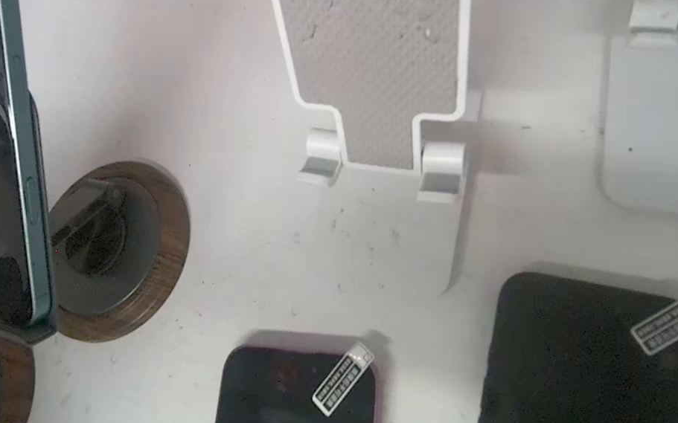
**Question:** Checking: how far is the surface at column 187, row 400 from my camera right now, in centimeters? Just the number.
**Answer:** 23.5

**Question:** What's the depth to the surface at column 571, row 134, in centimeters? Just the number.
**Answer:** 23.0

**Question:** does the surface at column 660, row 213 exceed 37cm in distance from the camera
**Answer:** No.

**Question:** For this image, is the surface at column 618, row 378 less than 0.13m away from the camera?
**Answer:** No.

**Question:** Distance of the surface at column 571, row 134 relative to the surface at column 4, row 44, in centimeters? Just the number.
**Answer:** 23.0

